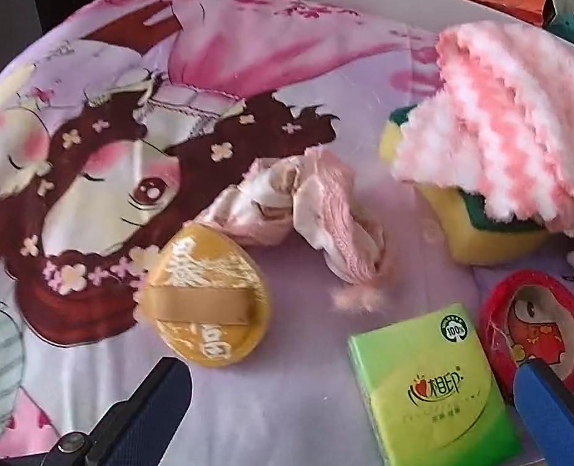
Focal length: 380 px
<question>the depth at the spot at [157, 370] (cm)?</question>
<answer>9.9 centimetres.</answer>
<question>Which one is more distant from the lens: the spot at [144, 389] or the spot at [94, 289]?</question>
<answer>The spot at [94, 289].</answer>
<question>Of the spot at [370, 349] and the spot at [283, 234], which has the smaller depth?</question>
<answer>The spot at [370, 349].</answer>
